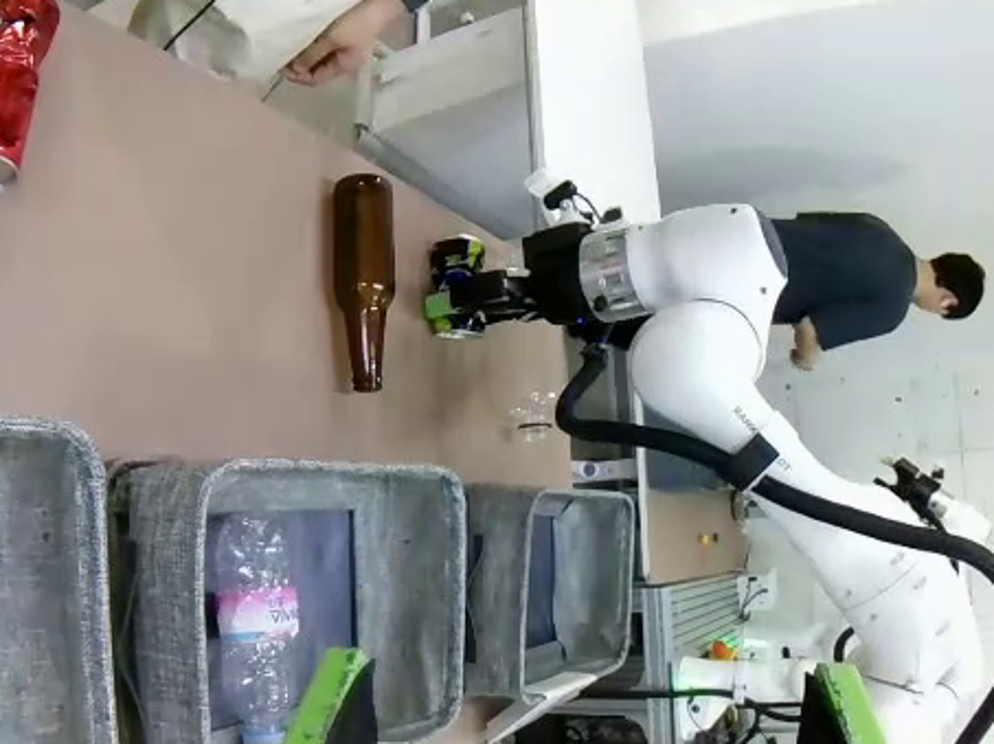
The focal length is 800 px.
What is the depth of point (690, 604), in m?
2.259
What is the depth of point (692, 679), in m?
2.039
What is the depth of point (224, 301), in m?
0.567
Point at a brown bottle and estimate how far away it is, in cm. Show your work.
Location: (365, 246)
Edge pixels: (334, 283), (393, 283)
Size in pixels = 393 − 334 = 59 px
True size ≈ 5.2 cm
Depth = focal length × true size ÷ size in pixels = 800 × 5.2 ÷ 59 = 70.5 cm
